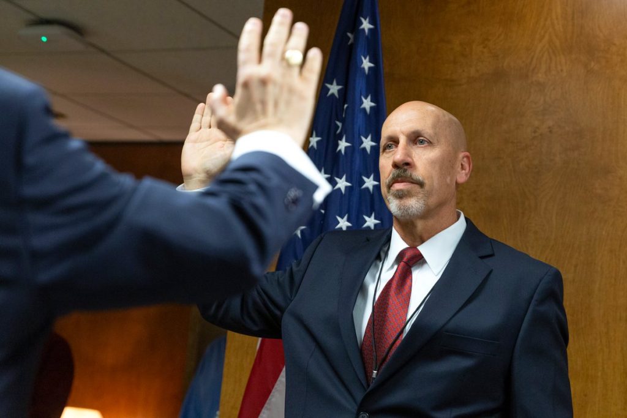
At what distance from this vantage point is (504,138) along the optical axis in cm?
284

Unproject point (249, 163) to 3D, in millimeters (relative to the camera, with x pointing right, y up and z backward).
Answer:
(-69, 49, -805)

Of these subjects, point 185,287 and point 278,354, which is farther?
point 278,354

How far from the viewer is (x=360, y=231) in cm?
228

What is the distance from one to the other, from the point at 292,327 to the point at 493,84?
145 centimetres

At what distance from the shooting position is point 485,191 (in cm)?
283

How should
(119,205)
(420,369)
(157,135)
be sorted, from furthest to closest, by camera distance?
(157,135), (420,369), (119,205)

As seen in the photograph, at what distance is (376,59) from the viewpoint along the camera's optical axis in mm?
2650

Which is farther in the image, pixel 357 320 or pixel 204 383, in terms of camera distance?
pixel 204 383

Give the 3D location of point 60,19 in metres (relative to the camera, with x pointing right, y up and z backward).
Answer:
(-1.37, 1.03, -4.03)

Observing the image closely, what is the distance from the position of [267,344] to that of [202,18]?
1.98 meters

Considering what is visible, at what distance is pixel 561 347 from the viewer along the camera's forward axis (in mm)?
1832

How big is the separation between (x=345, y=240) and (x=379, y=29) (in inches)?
35.1

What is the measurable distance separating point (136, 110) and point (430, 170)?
12.6 ft

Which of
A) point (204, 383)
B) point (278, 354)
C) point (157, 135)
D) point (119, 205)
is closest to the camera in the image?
point (119, 205)

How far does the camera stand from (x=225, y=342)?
5.56m

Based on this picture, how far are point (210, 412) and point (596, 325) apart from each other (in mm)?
3231

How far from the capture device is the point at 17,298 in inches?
28.0

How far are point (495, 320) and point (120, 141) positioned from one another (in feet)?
17.9

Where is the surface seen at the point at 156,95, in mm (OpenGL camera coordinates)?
(-1089, 789, -5141)

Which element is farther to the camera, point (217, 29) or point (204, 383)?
point (204, 383)

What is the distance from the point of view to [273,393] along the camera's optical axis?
8.15 feet

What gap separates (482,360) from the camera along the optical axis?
177cm
